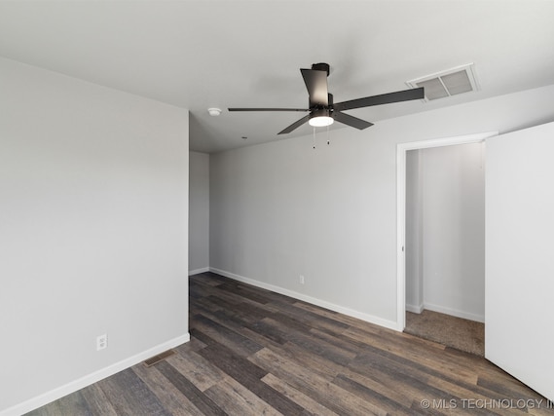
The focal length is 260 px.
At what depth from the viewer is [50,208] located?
2133mm

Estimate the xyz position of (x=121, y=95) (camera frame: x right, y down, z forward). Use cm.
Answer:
(-142, -102, 248)

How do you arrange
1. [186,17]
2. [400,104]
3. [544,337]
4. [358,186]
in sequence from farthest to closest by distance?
[358,186]
[400,104]
[544,337]
[186,17]

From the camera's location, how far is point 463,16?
140 centimetres

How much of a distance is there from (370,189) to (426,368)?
1.97 m

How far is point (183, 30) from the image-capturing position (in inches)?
62.2

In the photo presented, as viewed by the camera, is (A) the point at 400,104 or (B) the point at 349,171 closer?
(A) the point at 400,104

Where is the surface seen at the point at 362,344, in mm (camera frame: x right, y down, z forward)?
(945, 1495, 2857)

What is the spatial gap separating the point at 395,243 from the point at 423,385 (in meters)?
1.44

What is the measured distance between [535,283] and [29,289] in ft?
13.0

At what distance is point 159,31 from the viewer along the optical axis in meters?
1.59

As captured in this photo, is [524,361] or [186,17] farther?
[524,361]

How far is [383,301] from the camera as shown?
3.25 m

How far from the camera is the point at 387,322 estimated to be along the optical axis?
3.20m

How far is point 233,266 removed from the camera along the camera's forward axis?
533cm

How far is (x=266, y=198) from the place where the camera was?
4.65m

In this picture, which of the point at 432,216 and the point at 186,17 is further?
the point at 432,216

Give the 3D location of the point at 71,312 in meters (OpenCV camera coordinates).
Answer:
(-1.68, 0.86, 2.24)

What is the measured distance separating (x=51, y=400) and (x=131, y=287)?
941 millimetres

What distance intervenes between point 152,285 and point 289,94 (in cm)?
232

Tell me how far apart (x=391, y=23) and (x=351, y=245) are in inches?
103

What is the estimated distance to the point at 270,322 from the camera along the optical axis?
3402 mm

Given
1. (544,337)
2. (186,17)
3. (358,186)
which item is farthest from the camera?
(358,186)
